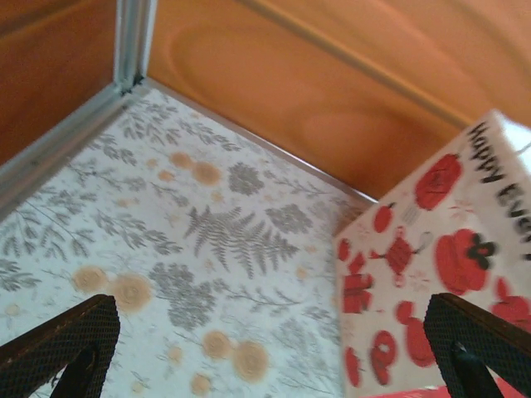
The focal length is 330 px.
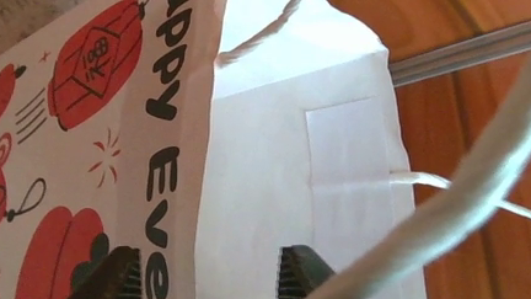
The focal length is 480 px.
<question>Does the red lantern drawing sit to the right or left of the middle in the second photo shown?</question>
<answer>left</answer>
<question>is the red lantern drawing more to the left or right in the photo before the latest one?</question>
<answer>right</answer>
